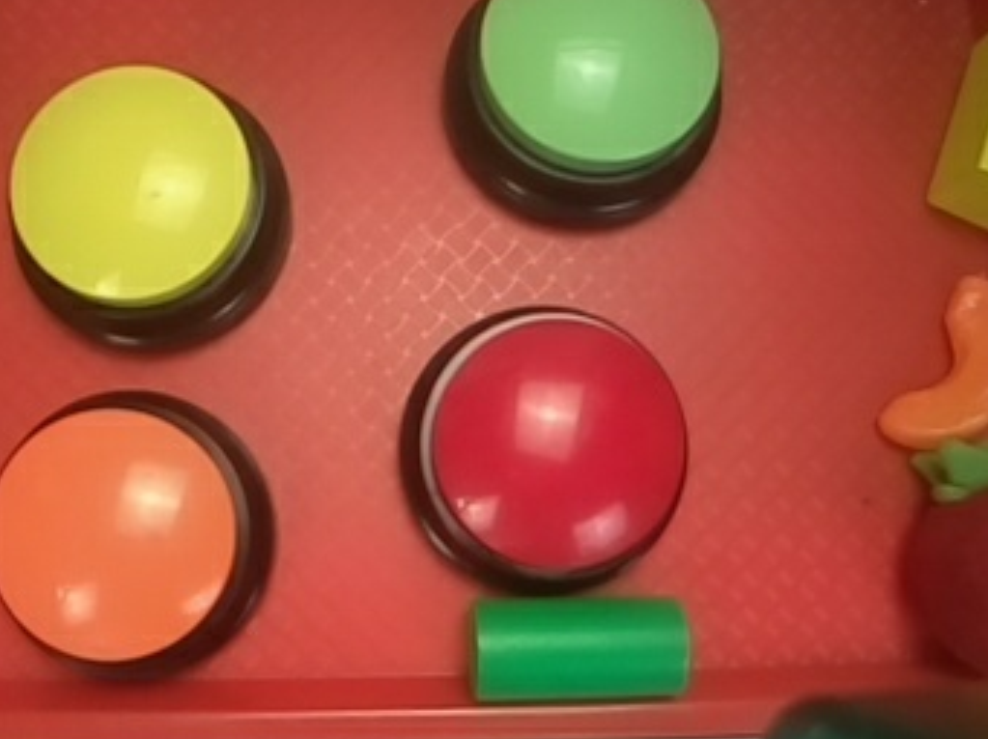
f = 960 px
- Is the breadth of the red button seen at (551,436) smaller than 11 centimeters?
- Yep
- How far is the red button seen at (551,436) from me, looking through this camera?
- 26.1 centimeters
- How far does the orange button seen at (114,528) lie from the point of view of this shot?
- 26.1 centimeters
